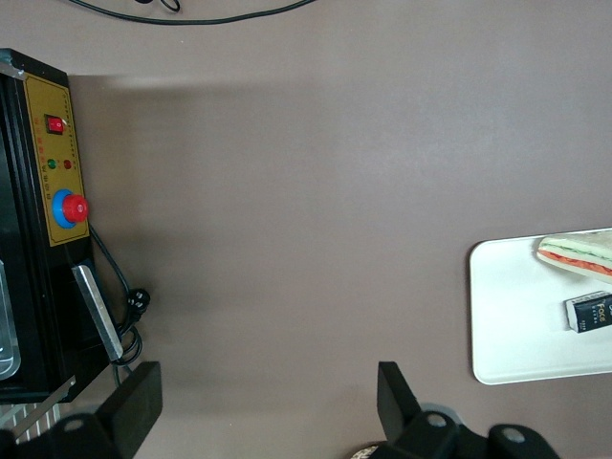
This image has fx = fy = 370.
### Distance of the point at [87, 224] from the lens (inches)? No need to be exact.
22

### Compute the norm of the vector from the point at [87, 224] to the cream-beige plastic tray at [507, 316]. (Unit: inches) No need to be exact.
27

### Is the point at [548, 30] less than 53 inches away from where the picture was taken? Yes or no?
Yes

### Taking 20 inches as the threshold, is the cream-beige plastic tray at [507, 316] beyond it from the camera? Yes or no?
Yes

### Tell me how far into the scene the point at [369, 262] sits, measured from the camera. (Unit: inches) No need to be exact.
24

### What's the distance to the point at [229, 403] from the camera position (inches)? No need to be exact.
25

